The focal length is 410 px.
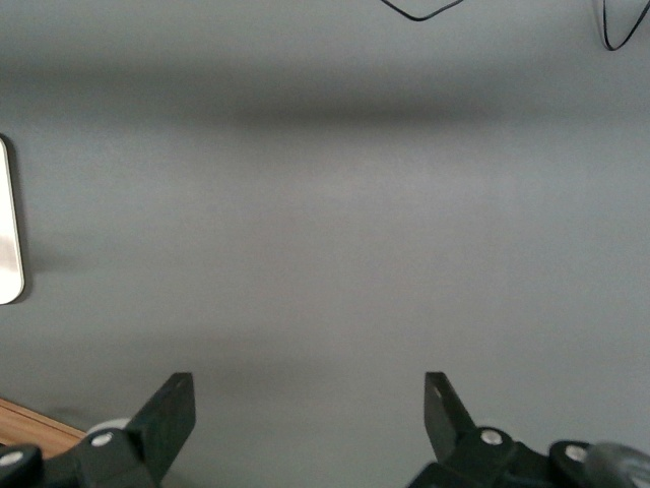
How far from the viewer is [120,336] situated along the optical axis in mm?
603

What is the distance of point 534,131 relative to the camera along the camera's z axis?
1.874 feet

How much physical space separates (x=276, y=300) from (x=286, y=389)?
14.2cm

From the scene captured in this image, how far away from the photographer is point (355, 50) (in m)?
0.549

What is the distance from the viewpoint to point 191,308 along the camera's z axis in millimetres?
599

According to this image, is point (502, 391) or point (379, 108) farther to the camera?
point (502, 391)

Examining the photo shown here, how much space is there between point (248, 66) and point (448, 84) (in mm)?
275

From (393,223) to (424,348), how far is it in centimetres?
19.9

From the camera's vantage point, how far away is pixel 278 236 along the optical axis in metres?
0.587

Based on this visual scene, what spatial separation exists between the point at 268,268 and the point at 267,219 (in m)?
0.073

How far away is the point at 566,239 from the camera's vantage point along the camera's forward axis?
23.53 inches

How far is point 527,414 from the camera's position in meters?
0.643

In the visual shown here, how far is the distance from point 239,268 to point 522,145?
0.443 meters

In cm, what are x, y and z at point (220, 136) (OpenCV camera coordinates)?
(-15.4, -14.6, 56.5)

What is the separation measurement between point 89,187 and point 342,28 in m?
0.413

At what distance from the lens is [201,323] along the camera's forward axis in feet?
1.978

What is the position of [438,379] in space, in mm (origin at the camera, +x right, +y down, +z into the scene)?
(35, 46, 133)

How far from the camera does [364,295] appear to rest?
1.976ft

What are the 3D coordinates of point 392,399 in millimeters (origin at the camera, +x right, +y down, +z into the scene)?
(95, 246, 629)
